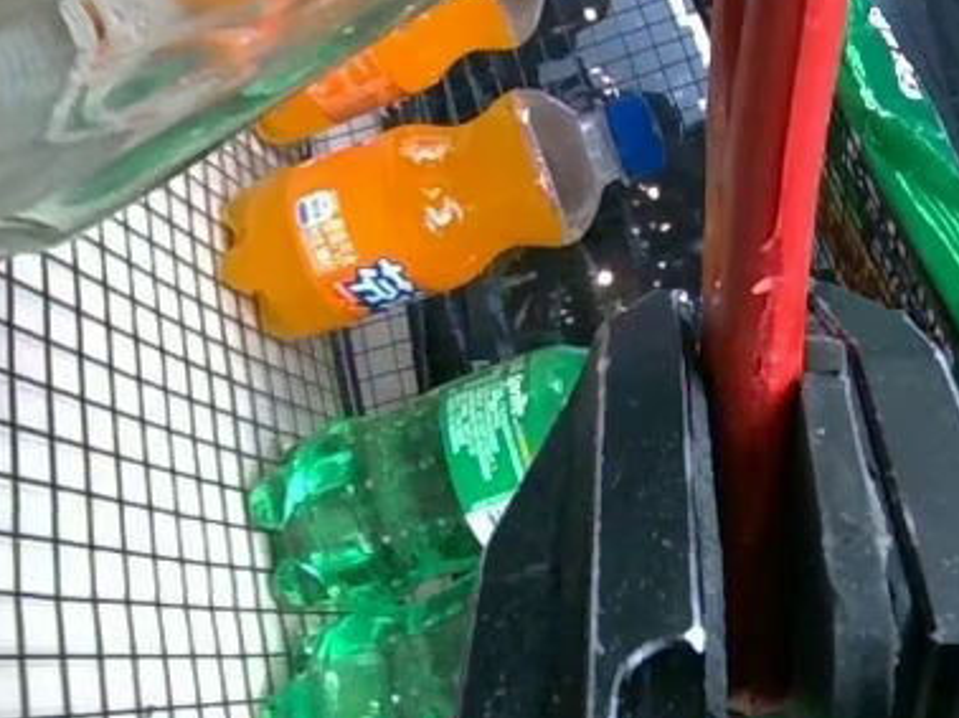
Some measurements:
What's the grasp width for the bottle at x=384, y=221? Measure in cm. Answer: I'd put it at 5.8 centimeters.
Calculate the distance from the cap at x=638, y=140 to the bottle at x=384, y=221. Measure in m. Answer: It comes to 0.093 meters.
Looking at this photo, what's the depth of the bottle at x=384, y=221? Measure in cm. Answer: It's 34.6 centimeters away.
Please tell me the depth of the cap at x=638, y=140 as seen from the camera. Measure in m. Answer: About 0.360 meters.
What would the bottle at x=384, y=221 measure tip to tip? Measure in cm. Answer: It's 16.5 centimeters long.
